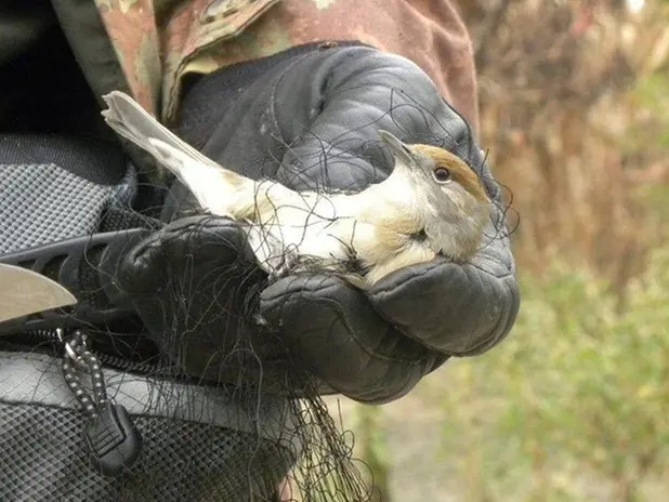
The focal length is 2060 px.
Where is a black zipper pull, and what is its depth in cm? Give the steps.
Location: (101, 412)
Endpoints: (61, 332), (123, 470)
Size in the image = sqrt((123 - 61)^2 + (470 - 332)^2) = 151 px
Physical size ≈ 5.0 cm
Depth = focal length * physical size / size in the image = 2060 * 5.0 / 151 = 68.2 cm
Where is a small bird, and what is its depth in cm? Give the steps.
Location: (329, 221)
Endpoints: (102, 114), (482, 234)
Size in the image = sqrt((482 - 102)^2 + (234 - 114)^2) = 398 px
Physical size ≈ 13.1 cm
Depth = focal length * physical size / size in the image = 2060 * 13.1 / 398 = 67.8 cm
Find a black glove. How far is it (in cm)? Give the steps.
Location: (322, 152)
Endpoints: (244, 64), (403, 392)
Size in the image = sqrt((403 - 244)^2 + (392 - 64)^2) = 365 px
Physical size ≈ 11.9 cm
Depth = focal length * physical size / size in the image = 2060 * 11.9 / 365 = 67.2 cm
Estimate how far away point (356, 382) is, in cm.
65.3
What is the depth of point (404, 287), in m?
0.629
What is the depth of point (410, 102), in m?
0.702
